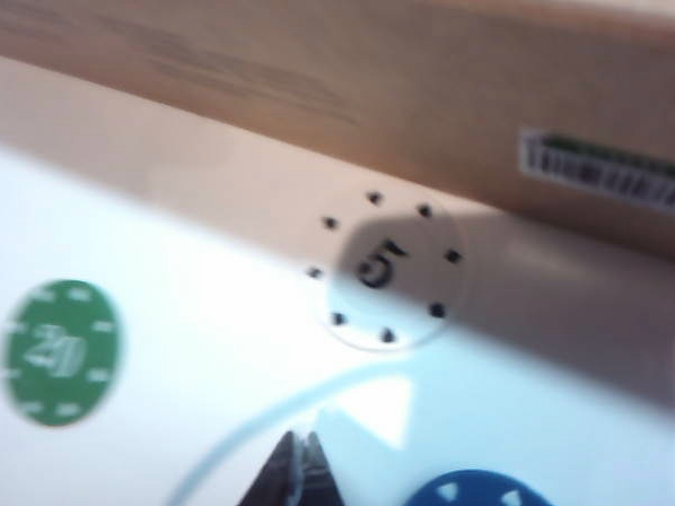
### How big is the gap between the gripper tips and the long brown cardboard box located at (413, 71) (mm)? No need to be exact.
67 mm.

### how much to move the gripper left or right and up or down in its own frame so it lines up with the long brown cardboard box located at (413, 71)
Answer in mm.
Right: 18 mm and up: 63 mm.

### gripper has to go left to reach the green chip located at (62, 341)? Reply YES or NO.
YES.

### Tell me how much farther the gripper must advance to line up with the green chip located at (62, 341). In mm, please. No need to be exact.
40 mm.

